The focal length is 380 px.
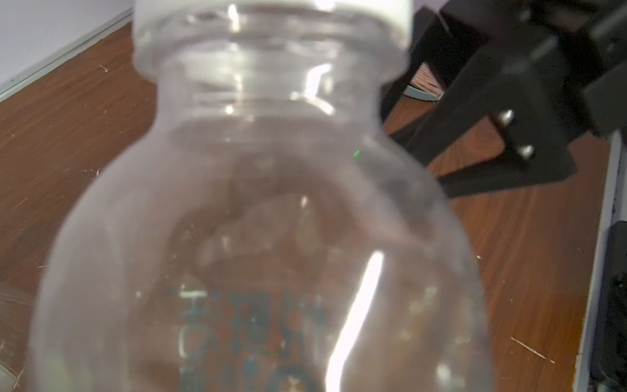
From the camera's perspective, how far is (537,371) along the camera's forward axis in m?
0.390

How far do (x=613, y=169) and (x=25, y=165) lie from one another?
0.733 meters

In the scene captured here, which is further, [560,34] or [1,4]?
[1,4]

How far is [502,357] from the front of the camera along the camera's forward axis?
1.282 feet

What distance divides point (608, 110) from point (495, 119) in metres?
0.034

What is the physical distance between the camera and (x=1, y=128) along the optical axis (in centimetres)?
41.3

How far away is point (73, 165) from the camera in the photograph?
1.325 feet

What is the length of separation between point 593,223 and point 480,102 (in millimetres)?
433

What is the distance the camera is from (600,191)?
55.7cm

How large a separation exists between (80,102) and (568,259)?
60.9 centimetres

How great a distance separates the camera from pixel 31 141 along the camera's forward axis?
41.1 cm

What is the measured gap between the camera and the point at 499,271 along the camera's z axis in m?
0.450

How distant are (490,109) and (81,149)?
0.430 metres

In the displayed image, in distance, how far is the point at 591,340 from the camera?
1.387 feet

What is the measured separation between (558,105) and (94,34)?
620 millimetres

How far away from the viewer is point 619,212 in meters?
0.538

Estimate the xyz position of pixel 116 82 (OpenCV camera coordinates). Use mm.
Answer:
(-283, -152, 506)

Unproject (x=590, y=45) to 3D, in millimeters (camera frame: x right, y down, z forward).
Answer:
(89, -47, 156)

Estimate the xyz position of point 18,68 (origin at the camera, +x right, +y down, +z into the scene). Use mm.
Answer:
(-415, -171, 469)
